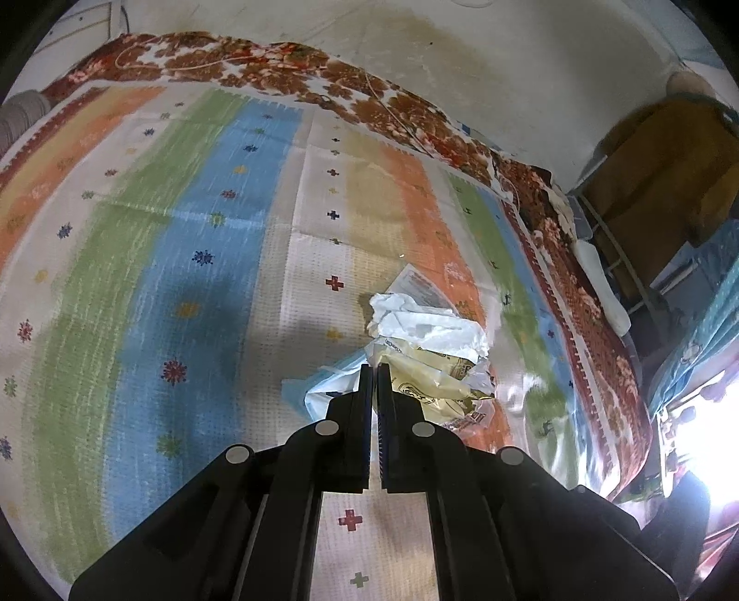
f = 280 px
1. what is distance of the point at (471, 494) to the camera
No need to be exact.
Approximately 5 cm.
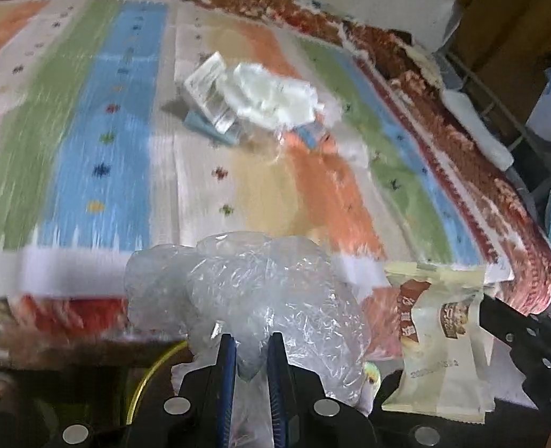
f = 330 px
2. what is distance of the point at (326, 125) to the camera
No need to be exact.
Approximately 61 cm.
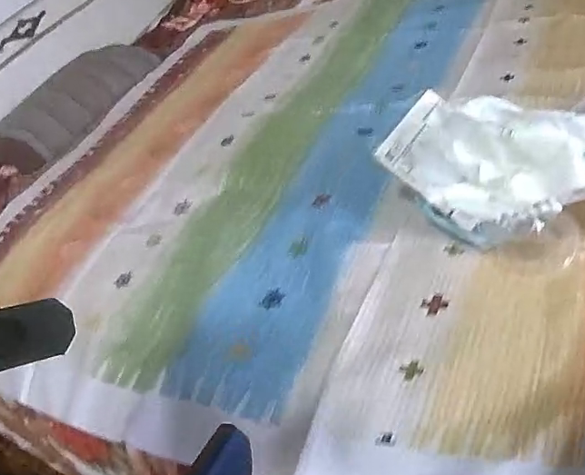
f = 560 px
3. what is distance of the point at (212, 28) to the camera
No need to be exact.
Approximately 120 cm.
